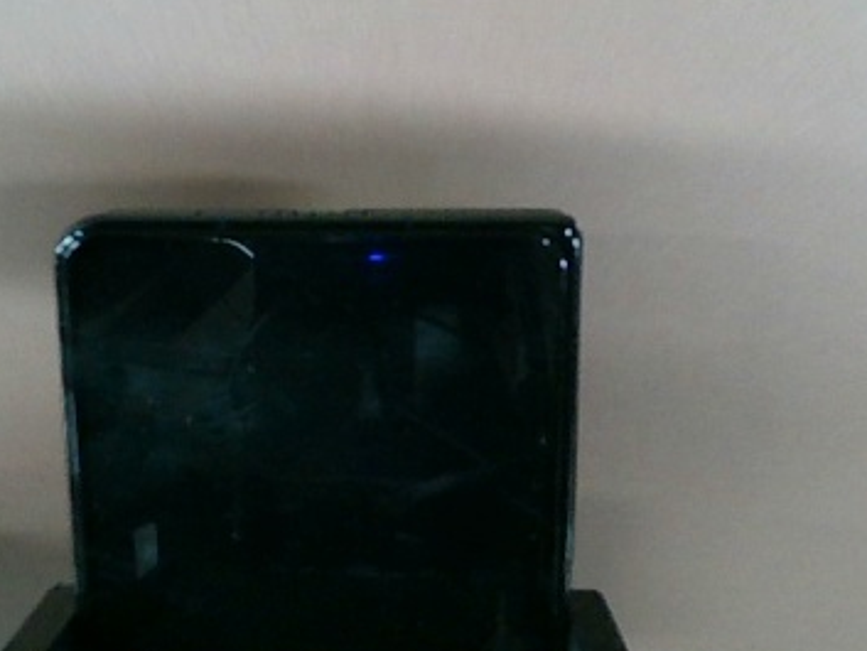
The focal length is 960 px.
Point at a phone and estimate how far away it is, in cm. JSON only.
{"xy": [320, 404], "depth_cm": 12.7}
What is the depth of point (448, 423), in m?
0.13
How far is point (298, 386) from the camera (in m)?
0.13
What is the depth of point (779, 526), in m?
0.20
